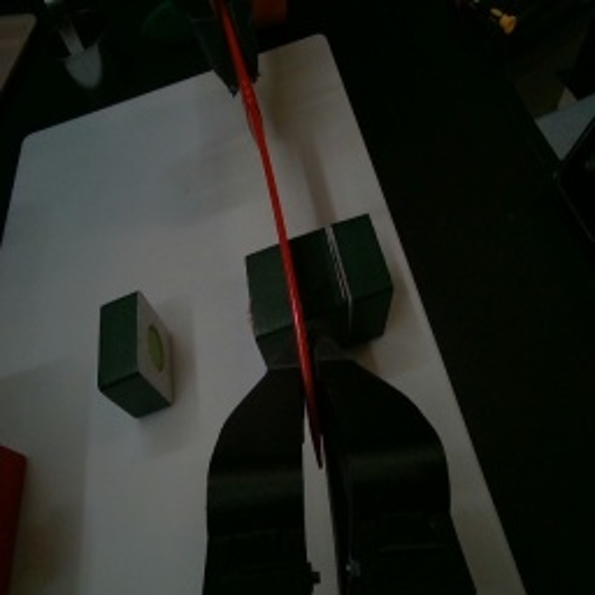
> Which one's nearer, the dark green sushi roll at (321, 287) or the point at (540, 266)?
dark green sushi roll at (321, 287)
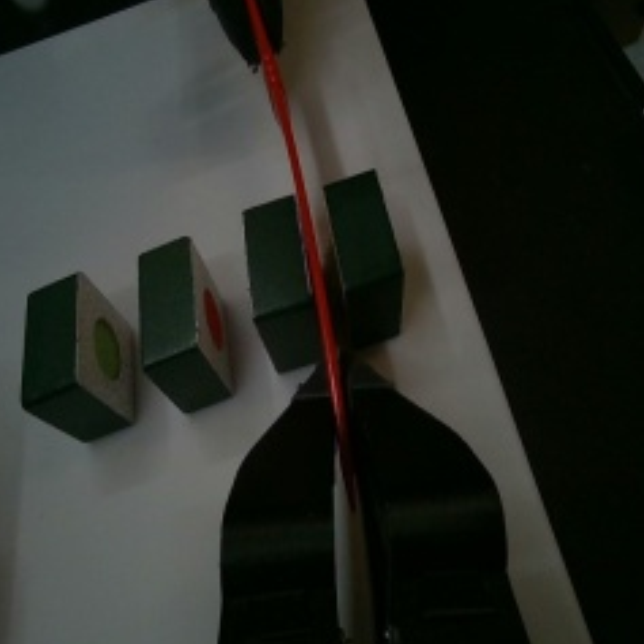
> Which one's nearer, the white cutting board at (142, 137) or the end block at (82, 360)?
end block
